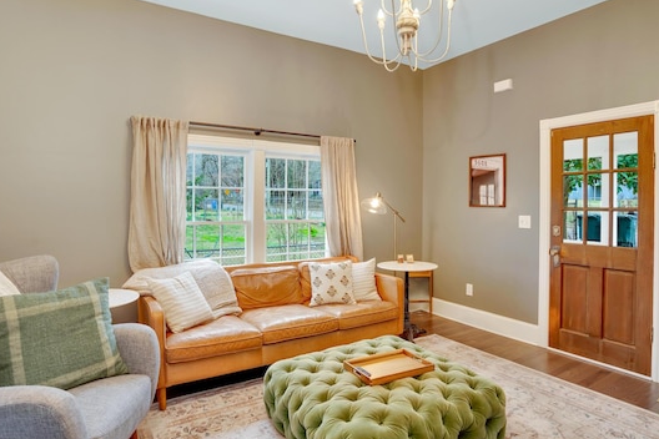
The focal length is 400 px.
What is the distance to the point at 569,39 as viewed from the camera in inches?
137

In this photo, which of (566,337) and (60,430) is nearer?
(60,430)

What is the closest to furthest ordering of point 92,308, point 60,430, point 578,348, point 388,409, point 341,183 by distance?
point 60,430
point 388,409
point 92,308
point 578,348
point 341,183

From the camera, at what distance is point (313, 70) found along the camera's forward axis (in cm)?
417

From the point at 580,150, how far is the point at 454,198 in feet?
4.70

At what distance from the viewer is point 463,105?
4.44 meters

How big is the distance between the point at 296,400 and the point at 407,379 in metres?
0.59

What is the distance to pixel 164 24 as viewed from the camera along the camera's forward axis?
3.45 meters

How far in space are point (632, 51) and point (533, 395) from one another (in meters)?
2.76

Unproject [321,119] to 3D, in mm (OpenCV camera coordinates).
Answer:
(-79, -1057, 4230)

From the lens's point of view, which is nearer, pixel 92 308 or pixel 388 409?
pixel 388 409

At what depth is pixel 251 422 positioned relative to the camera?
2.46m

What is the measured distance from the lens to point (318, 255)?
440cm

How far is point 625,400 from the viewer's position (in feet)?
8.62

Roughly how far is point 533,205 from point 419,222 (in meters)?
1.48

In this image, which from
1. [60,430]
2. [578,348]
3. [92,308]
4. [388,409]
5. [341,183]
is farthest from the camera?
[341,183]

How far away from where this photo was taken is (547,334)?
366 cm

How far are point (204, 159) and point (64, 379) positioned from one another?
2.26m

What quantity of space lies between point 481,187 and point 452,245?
76 cm

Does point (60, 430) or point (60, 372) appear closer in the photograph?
point (60, 430)

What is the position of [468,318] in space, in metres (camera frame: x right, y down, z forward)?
(1.56, 1.11, 4.40)

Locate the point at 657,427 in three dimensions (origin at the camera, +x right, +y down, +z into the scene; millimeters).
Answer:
(1950, 1235, 2288)

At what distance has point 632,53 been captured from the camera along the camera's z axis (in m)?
3.08
